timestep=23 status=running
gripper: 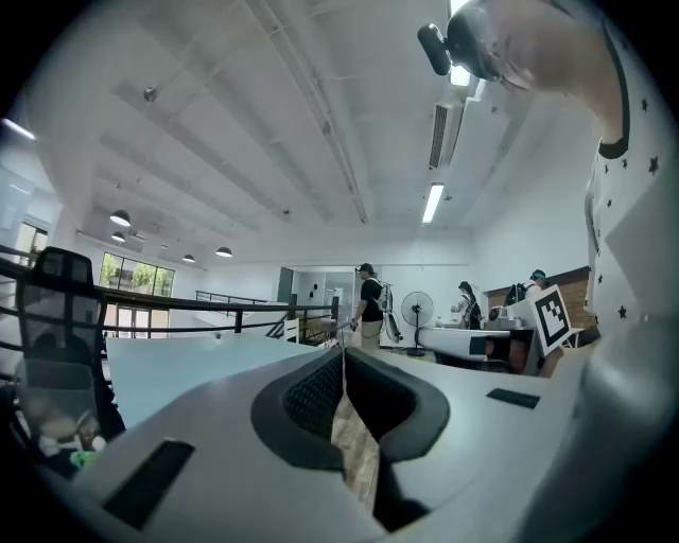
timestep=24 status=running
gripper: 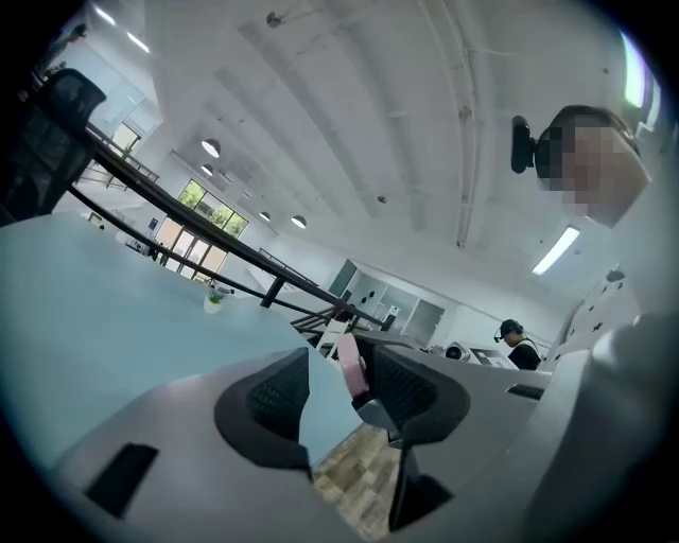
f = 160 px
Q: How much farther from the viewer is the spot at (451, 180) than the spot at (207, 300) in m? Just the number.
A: 1.82
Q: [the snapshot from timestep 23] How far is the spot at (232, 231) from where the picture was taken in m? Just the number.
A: 5.45
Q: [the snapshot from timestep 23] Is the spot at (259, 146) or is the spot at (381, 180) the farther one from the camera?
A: spot at (381, 180)
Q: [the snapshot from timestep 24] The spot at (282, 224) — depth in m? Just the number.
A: 7.15
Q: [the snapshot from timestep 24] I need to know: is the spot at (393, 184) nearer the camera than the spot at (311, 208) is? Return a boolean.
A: True
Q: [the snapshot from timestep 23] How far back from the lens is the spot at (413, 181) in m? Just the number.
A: 2.88
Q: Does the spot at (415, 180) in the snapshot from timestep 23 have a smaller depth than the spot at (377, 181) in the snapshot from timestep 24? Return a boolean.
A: True
